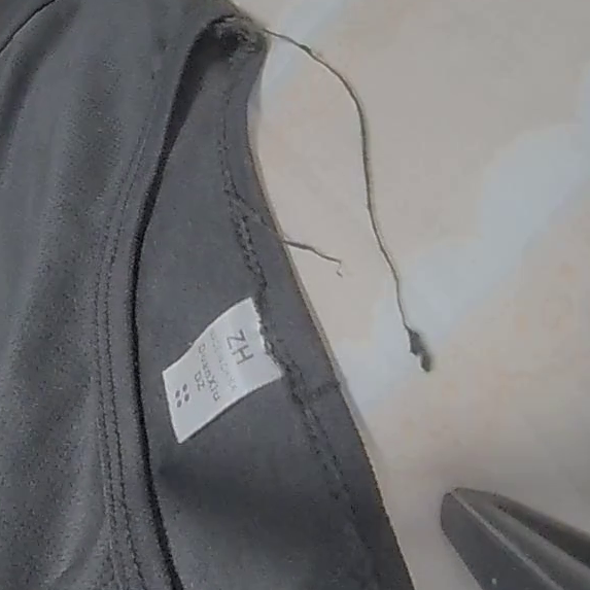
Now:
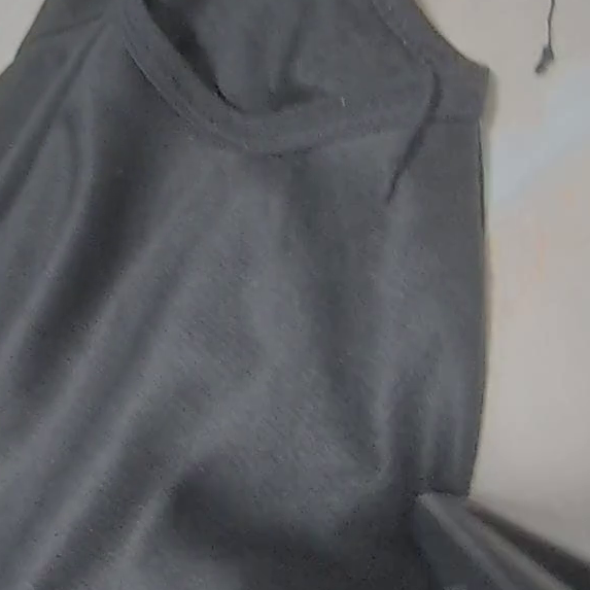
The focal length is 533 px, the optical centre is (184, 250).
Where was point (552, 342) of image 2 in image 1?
[294, 188]
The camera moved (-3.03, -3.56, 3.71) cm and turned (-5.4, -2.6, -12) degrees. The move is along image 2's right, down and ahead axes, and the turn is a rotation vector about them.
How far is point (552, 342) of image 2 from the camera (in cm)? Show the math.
In image 1: (294, 188)
Lens distortion: too large to triangulate
Estimated depth ≈ 8.2 cm
